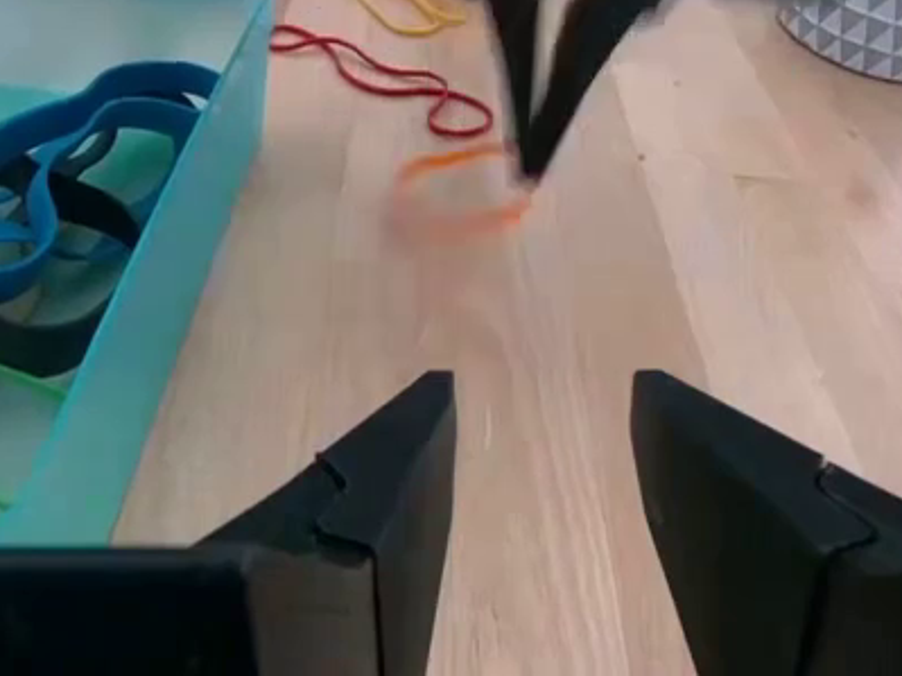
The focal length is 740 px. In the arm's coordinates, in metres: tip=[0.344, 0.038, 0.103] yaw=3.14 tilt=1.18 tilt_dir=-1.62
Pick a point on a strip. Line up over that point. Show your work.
Strip: at (41, 349)
Where the gripper would land: (459, 669)
Gap right in the picture ≈ -0.124 m
Gap up in the picture ≈ 0.070 m
Picture right, in the arm's axes = (cos(yaw), sin(yaw)) = (cos(3.14), sin(3.14)) = (-1.000, 0.002)
Picture up, in the arm's axes = (-sin(yaw), cos(yaw)) = (-0.002, -1.000)
Move = gap right · picture right + gap up · picture up = -0.124 · (-1.000, 0.002) + 0.070 · (-0.002, -1.000) = (0.124, -0.070) m
Goal = tip + move = (0.344, 0.038) + (0.124, -0.070) = (0.468, -0.032) m
Distance to move = √(0.124² + (-0.070)²) = 0.142 m
Lined up to begin with (within 0.02 m)? 0.142 ≥ 0.02, so no
